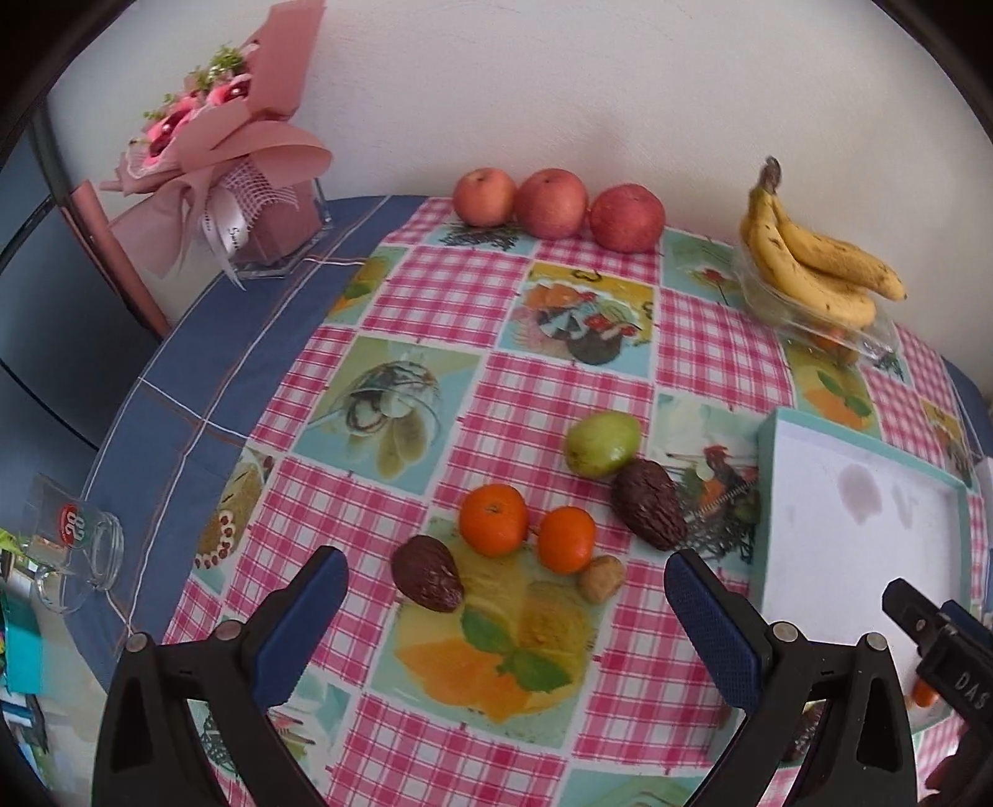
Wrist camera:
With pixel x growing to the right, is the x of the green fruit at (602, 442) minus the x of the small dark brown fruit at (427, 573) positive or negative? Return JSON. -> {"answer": "positive"}
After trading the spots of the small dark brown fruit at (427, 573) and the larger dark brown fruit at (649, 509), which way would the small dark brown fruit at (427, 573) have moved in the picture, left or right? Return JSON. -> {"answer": "right"}
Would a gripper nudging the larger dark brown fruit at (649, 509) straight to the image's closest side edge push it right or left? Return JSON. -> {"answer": "right"}
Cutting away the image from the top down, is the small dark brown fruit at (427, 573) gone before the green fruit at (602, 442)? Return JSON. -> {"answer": "no"}
